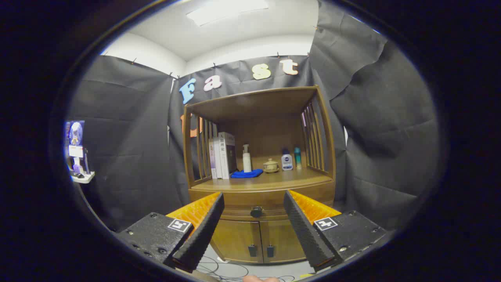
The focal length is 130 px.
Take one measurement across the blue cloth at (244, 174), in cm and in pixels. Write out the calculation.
Physical size ≈ 16.4 cm
Endpoints: (231, 176), (262, 172)
Size in the image = √((262 − 231)² + (176 − 172)²) = 31 px
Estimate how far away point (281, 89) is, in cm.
44.8
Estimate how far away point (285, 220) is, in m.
0.342
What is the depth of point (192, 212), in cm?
8.6
